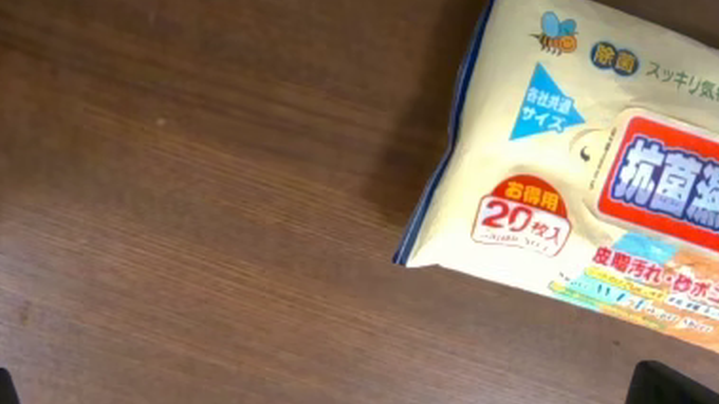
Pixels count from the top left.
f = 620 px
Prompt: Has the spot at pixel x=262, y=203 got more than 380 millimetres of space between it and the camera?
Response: no

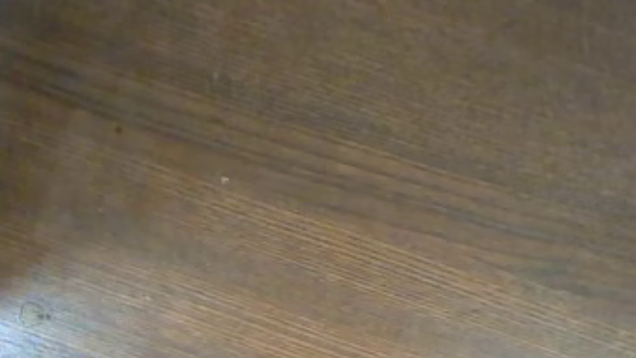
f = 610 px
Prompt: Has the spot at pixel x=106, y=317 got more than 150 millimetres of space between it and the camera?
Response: yes

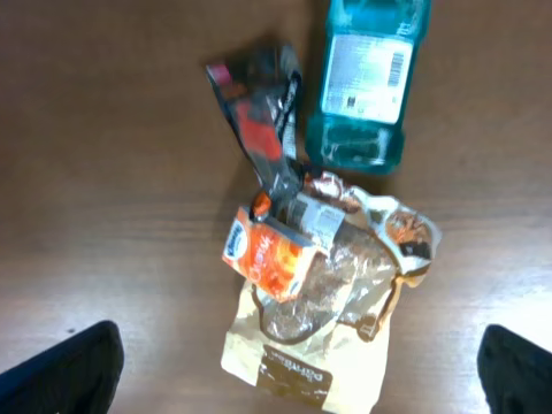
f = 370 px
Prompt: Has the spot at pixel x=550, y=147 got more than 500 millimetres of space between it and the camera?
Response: no

